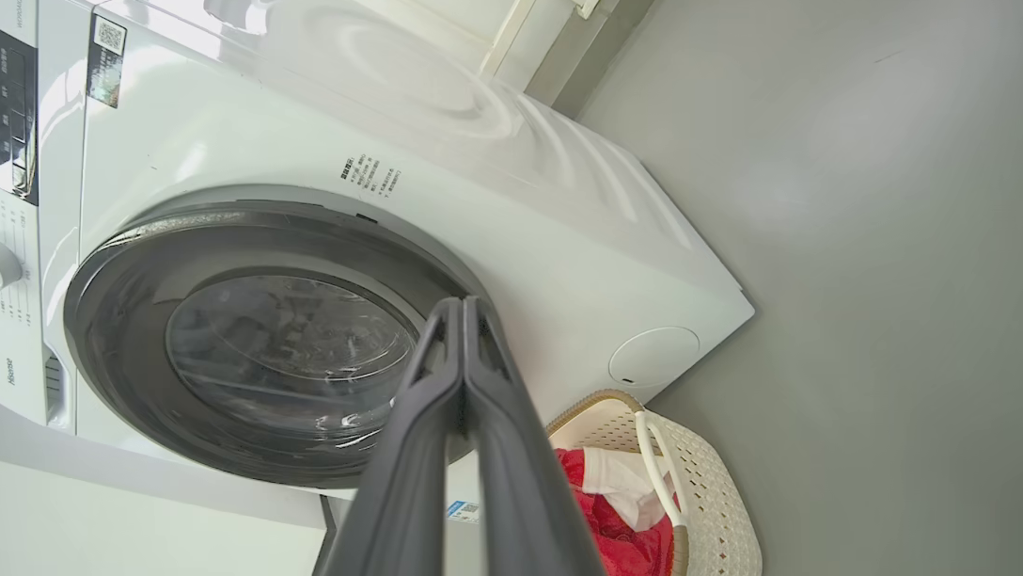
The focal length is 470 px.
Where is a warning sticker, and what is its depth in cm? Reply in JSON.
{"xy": [375, 177], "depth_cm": 41.1}
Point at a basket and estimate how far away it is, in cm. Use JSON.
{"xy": [609, 422], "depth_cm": 54.5}
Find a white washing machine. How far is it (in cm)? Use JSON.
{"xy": [245, 179], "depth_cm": 41.0}
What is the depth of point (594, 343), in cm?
53.4
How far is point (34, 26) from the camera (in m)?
0.340
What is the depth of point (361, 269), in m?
0.416
